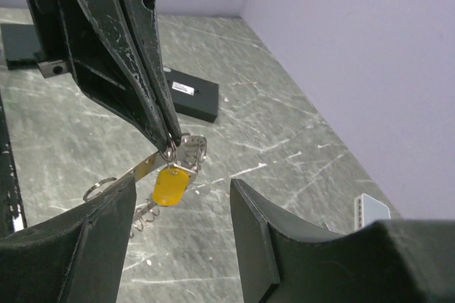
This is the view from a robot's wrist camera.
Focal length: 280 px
<question>What's the yellow key's width?
a) 1.7 inches
b) 0.8 inches</question>
<answer>b</answer>
<question>Checking: how far is the yellow key from my camera right now?
a) 0.7 inches
b) 3.2 inches
c) 7.1 inches
d) 1.5 inches</question>
<answer>c</answer>
